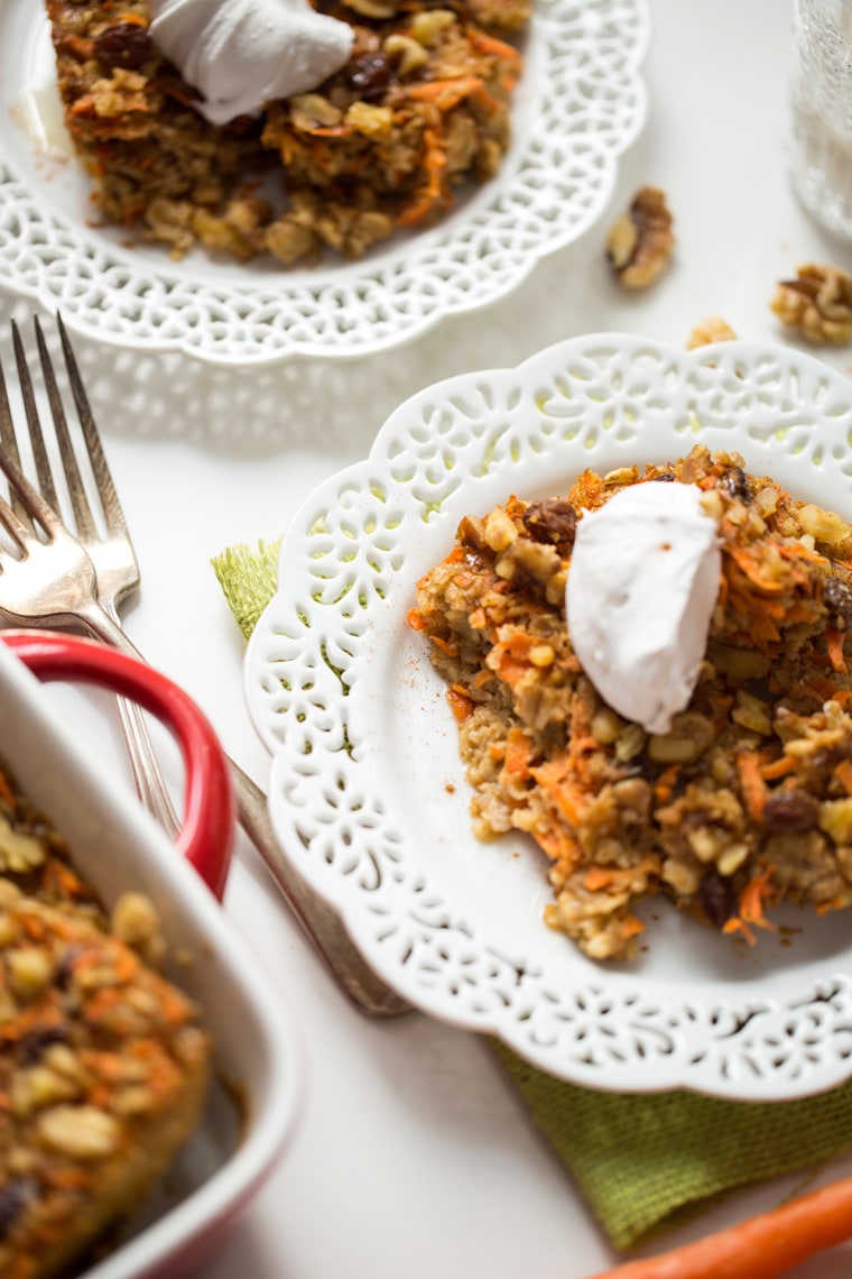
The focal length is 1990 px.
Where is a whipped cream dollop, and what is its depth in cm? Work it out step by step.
Location: (645, 599)
Opposite edges: (638, 721), (650, 481)
Apparent size = √((650 - 638)² + (721 - 481)²) = 240 px
Real size ≈ 4.9 cm
Depth = focal length · real size / apparent size = 1990 · 4.9 / 240 = 40.6 cm
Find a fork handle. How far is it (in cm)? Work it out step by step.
Location: (284, 873)
Opposite edges: (96, 604), (387, 1014)
Apparent size = √((387 - 96)² + (1014 - 604)²) = 503 px
Real size ≈ 10.6 cm
Depth = focal length · real size / apparent size = 1990 · 10.6 / 503 = 41.9 cm
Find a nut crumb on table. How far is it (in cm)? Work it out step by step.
Location: (641, 239)
Opposite edges: (630, 288), (654, 187)
Apparent size = √((654 - 630)² + (288 - 187)²) = 104 px
Real size ≈ 2.7 cm
Depth = focal length · real size / apparent size = 1990 · 2.7 / 104 = 51.7 cm
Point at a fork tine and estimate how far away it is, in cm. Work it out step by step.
Location: (92, 440)
Opposite edges: (56, 315), (128, 540)
Apparent size = √((128 - 56)² + (540 - 315)²) = 236 px
Real size ≈ 5.6 cm
Depth = focal length · real size / apparent size = 1990 · 5.6 / 236 = 47.2 cm
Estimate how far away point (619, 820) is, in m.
0.408
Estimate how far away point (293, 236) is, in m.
0.492
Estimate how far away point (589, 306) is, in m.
0.514
